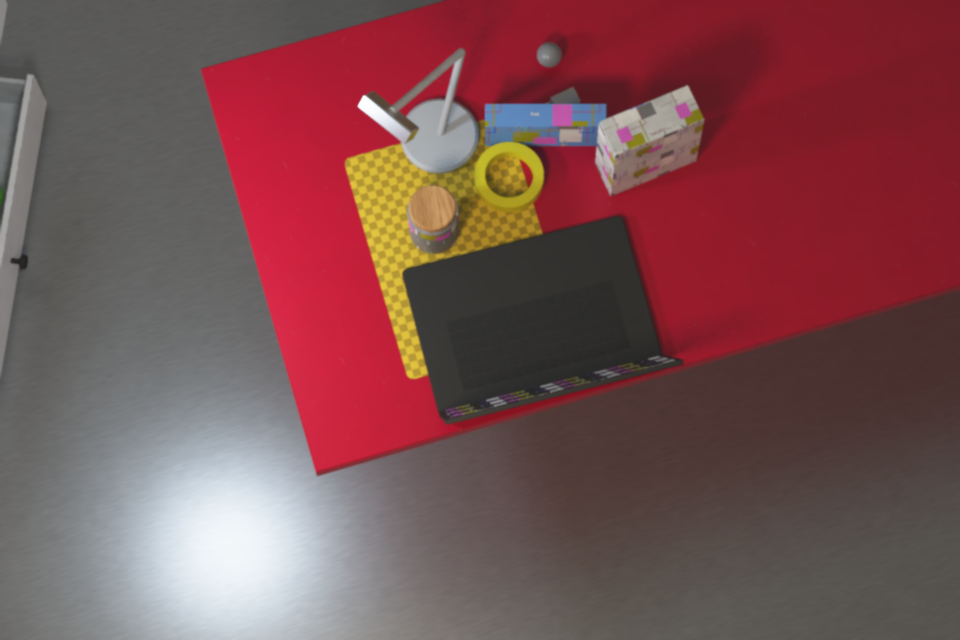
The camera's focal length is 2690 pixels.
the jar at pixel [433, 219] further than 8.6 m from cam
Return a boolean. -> false
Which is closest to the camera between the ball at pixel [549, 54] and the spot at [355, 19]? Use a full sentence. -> Comparing the ball at pixel [549, 54] with the spot at [355, 19], the nearer to the camera is the ball at pixel [549, 54].
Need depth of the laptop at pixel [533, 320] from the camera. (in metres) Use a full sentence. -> The camera is separated from the laptop at pixel [533, 320] by 4.1 m.
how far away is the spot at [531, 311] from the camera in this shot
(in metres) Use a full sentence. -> The depth of the spot at [531, 311] is 4.1 m.
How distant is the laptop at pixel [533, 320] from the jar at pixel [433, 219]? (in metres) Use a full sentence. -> As the crow flies, the jar at pixel [433, 219] to the laptop at pixel [533, 320] is 0.2 m.
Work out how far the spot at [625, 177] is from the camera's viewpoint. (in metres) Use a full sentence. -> The range from the camera to the spot at [625, 177] is 4.1 m.
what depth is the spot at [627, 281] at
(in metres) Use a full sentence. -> The camera sees the spot at [627, 281] at a depth of 4.2 m.
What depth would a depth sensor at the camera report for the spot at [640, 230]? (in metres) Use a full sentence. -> Measured from the camera, the spot at [640, 230] is 4.2 m away.
